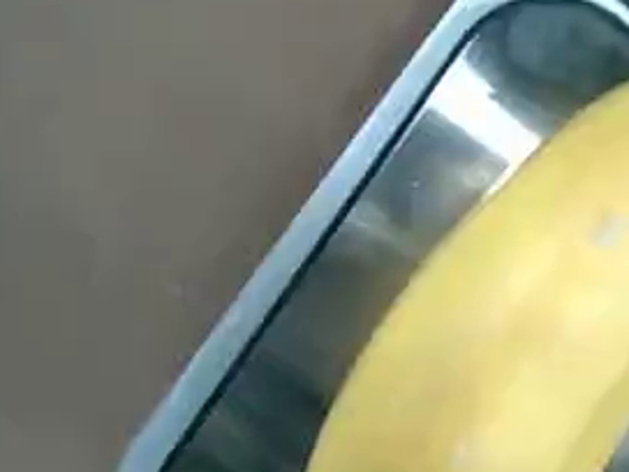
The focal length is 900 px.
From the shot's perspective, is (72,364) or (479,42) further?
(72,364)

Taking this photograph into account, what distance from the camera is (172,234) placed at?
21.4 centimetres

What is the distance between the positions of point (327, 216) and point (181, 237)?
45 millimetres

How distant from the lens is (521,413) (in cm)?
12.1

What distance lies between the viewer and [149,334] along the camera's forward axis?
0.710ft

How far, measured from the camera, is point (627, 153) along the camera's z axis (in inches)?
4.83

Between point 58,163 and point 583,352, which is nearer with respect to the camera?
point 583,352

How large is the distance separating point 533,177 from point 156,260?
0.361ft

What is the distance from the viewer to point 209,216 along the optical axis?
0.212 meters

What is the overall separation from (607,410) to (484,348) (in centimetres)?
2.0

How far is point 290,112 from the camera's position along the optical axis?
0.681 feet

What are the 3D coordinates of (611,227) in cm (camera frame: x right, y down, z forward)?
(4.1, -0.1, 12.1)

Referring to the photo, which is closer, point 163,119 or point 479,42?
point 479,42

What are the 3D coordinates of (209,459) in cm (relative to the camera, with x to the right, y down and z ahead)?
(-2.2, 4.7, 19.2)

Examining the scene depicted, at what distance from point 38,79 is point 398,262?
0.092m

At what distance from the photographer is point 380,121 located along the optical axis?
180 millimetres

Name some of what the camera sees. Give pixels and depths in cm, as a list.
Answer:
- yellow banana (539,417): 12.0 cm

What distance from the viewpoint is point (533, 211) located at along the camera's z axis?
12.6cm
